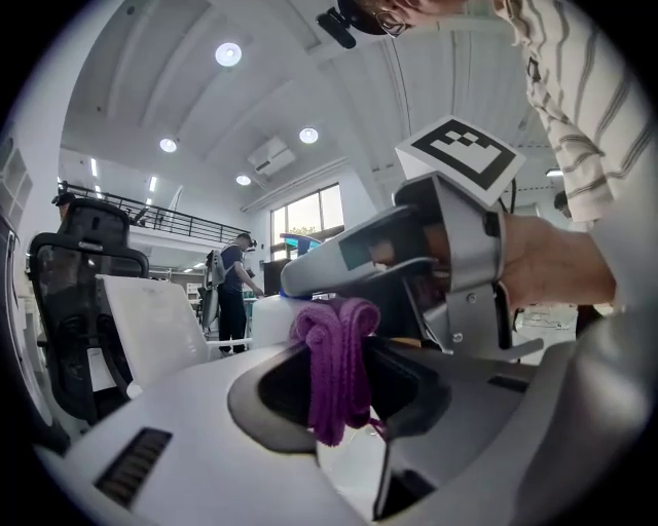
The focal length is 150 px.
Input: I'd like the distance from the camera to the spot at (x=319, y=158). Roughly is fine.
Output: ~4.6 metres
Input: Tell me the depth offset from the spot at (x=466, y=226) to the spot at (x=303, y=230). Roughly is fine.
Output: ~5.4 metres
Input: How much distance separates the camera from the spot at (x=374, y=181)? Roughly is fine.
Output: ~2.3 metres
Input: How far away from the viewer does the spot at (x=222, y=175) sit? Roughly is fine.
Output: ~4.8 metres
Input: I'm wondering how far the spot at (x=267, y=215) is from the spot at (x=466, y=226). Roughly is fine.
Output: ~6.8 metres
Input: Which is nearer to the camera, would you say: the spot at (x=267, y=215) or the spot at (x=332, y=318)?
Output: The spot at (x=332, y=318)
Input: From the spot at (x=374, y=181), how far is the spot at (x=332, y=318)? Roughly is fine.
Output: ~2.7 metres
